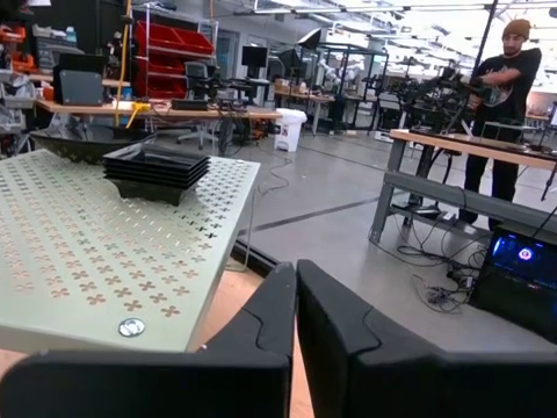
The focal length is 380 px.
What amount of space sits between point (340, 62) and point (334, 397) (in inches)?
210.17

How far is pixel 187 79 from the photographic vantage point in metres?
2.934

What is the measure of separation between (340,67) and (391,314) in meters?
3.762

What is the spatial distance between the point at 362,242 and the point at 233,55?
3.074 metres

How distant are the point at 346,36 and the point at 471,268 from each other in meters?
3.553

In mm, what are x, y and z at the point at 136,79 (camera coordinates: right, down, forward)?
(-1080, -981, 2778)

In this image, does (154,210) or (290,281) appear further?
(154,210)

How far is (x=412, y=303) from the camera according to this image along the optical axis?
2.153 meters

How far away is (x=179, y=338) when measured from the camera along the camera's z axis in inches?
5.34

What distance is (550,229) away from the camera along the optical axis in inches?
80.37

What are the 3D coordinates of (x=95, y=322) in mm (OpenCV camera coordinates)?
(-68, 42, 135)

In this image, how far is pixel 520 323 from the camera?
2158 mm

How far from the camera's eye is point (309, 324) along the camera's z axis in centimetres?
8.5

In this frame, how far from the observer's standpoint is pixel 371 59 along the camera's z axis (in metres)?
4.880

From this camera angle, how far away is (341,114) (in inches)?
201.87

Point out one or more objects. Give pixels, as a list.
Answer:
- person (504,86)

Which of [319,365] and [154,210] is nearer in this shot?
[319,365]

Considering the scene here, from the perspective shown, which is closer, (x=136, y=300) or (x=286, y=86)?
(x=136, y=300)
